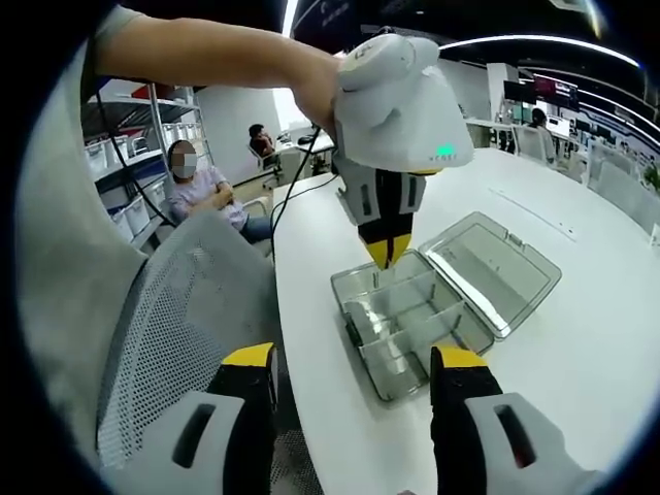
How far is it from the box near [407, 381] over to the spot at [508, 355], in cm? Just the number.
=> 12.1
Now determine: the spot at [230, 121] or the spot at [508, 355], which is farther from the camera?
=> spot at [230, 121]
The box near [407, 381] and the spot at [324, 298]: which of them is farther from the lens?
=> spot at [324, 298]
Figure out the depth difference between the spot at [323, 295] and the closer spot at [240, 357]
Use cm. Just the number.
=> 21.5
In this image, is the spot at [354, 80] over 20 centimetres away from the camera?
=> no
